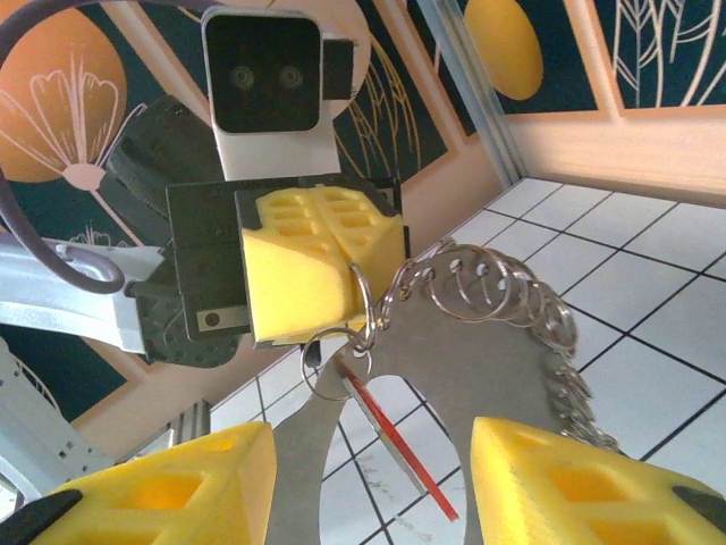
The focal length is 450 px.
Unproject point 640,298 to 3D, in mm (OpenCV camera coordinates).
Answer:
(291, 22, 466)

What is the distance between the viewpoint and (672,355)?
397 mm

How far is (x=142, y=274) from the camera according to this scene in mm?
294

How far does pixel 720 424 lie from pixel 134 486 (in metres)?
0.412

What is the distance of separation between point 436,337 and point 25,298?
29.6 cm

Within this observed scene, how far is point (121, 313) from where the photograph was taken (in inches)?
11.28

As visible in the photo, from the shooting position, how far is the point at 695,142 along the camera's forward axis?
50.8 centimetres

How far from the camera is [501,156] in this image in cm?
83.7

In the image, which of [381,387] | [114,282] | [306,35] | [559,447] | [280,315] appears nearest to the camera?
[559,447]

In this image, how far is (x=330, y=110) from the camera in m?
0.182

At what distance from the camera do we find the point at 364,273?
0.388ft

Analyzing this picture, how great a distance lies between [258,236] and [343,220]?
1.11 inches

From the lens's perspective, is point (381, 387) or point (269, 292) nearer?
point (269, 292)

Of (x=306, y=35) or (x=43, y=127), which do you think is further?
(x=43, y=127)

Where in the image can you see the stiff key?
[397,449]

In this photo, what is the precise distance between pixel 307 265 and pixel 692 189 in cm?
61.2

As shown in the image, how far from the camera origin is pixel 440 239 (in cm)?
86.7

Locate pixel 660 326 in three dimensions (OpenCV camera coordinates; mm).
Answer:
(287, 47, 427)
